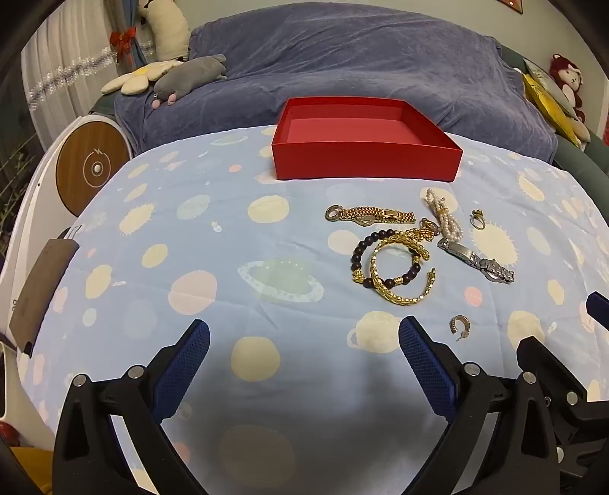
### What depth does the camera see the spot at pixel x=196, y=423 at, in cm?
Approximately 11.7 cm.

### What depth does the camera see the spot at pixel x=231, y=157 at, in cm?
Approximately 33.9 cm.

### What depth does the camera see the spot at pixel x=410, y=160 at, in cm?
Approximately 25.1 cm.

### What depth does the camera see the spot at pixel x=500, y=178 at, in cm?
Approximately 26.7 cm.

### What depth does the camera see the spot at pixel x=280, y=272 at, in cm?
Approximately 19.4 cm.

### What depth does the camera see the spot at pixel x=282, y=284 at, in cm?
Approximately 18.6 cm.

